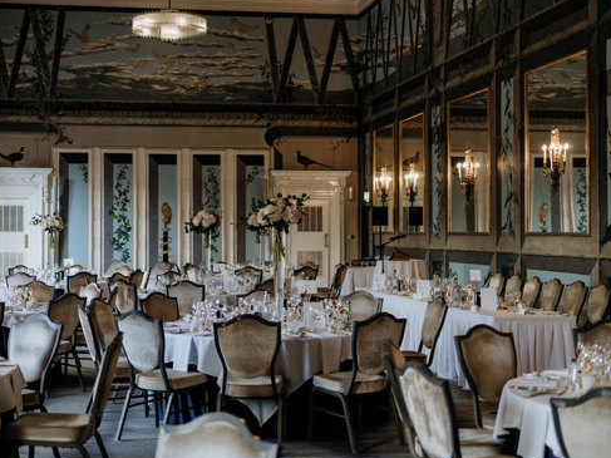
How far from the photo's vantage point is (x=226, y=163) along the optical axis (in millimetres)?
19342

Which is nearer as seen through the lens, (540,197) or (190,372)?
(190,372)

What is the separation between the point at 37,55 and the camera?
1871 centimetres

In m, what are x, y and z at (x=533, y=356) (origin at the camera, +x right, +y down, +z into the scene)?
(2.25, 1.26, 8.61)

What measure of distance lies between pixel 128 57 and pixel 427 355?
12.1m

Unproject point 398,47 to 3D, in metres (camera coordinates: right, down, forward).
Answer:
(1.82, -3.56, 16.88)

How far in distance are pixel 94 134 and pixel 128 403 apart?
12278 millimetres

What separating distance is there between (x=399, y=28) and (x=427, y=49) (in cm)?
192

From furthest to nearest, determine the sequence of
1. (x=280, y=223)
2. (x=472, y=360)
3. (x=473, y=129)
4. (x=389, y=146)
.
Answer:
(x=389, y=146), (x=473, y=129), (x=280, y=223), (x=472, y=360)

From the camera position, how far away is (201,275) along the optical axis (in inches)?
594

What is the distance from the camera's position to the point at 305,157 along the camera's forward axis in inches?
769

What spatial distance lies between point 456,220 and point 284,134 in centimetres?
663

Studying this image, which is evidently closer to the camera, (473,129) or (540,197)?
(540,197)

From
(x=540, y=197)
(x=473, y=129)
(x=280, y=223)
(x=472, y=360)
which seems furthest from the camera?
(x=473, y=129)

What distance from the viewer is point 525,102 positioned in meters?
11.4

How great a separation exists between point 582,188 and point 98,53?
12207 mm

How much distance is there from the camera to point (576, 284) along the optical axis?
9.76 meters

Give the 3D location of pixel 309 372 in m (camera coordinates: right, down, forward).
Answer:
(0.03, 1.20, 7.37)

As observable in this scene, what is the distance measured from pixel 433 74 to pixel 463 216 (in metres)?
2.75

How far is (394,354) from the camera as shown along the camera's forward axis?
5.50 meters

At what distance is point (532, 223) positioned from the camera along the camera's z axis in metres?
11.3

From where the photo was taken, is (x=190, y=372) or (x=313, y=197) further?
(x=313, y=197)

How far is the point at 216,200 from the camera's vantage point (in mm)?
19344
